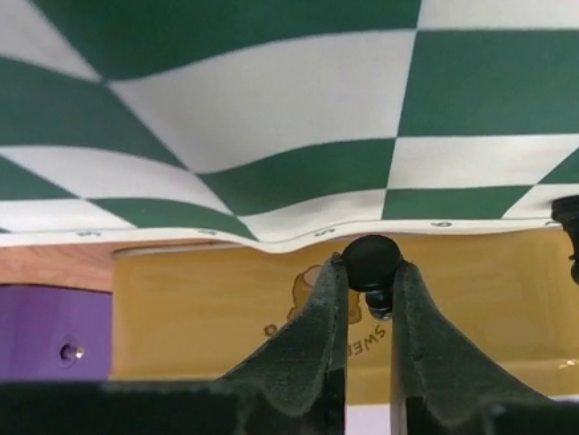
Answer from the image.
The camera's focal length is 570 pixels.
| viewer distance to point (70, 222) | 0.17 m |
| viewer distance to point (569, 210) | 0.15 m |
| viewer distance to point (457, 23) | 0.06 m |
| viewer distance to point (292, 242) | 0.18 m |
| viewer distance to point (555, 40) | 0.07 m |
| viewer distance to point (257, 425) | 0.04 m |
